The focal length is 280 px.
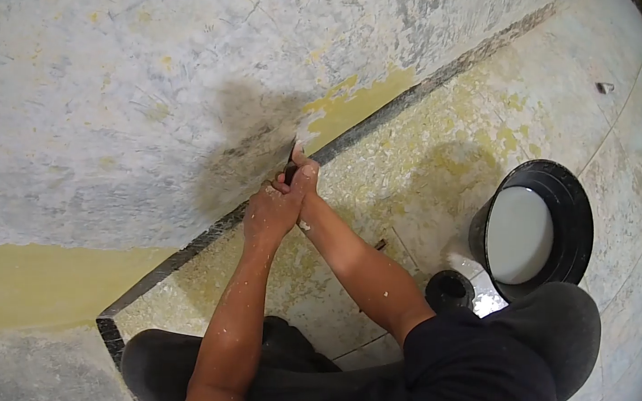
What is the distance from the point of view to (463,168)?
586 millimetres

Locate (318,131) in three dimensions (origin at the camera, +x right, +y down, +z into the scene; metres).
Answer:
(-0.003, -0.125, 0.492)

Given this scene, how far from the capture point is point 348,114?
19.58 inches

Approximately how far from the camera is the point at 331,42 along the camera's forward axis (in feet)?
0.983

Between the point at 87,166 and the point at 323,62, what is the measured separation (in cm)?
32.1

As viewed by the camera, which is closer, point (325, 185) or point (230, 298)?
point (230, 298)

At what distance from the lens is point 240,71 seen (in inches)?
10.52

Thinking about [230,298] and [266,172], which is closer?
[230,298]

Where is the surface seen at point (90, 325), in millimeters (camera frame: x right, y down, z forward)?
(-848, 482, 690)

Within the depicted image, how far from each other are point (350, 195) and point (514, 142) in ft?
1.461

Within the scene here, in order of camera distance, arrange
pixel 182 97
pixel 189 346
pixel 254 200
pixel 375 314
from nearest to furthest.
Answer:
pixel 182 97 → pixel 189 346 → pixel 375 314 → pixel 254 200

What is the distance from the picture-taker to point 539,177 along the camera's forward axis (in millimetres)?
371

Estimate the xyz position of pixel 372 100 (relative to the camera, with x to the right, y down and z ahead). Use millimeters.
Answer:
(102, -190, 501)

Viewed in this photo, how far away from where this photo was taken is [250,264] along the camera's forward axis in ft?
1.206

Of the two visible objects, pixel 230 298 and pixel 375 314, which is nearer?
pixel 230 298

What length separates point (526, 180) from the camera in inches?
15.36

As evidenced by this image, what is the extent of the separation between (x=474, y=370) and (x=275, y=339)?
519 mm

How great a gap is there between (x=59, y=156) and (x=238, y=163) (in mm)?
286

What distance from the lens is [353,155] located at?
25.64 inches

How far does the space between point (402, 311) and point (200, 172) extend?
1.207 feet

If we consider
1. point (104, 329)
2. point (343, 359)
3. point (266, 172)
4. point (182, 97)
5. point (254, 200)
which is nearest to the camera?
point (182, 97)

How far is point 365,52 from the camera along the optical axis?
1.148 feet

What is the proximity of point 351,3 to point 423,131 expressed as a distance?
0.423 m
